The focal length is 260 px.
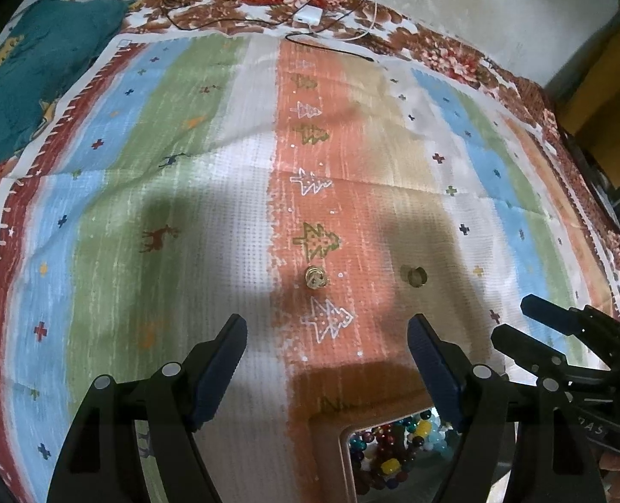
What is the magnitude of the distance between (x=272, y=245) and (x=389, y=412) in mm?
157

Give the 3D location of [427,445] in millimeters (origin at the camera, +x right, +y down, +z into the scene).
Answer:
(99, 169, 165)

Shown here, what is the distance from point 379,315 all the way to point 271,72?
376mm

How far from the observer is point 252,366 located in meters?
0.17

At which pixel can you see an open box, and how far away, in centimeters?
(344, 440), 10.9 centimeters

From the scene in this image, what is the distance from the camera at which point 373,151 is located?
30.3 centimetres

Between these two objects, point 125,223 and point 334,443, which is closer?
point 334,443

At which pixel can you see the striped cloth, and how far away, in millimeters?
(194, 184), 226 millimeters

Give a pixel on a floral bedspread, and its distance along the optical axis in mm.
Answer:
(451, 60), 579 mm

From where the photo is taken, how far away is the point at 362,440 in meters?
0.16

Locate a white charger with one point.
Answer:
(308, 15)

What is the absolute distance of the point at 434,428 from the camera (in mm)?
172

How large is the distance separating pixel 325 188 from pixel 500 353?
258 mm

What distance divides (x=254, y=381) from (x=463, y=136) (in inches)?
19.77

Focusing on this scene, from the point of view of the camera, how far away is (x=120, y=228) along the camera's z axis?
191mm

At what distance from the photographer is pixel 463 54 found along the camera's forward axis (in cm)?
60.7

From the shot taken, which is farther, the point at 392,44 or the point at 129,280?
the point at 392,44

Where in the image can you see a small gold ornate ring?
(314, 278)

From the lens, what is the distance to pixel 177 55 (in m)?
0.33

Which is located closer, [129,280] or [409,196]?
[129,280]

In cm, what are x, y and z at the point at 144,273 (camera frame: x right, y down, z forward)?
(-13.5, 1.8, 18.3)

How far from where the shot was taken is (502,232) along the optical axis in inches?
11.76

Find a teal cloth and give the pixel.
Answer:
(35, 77)
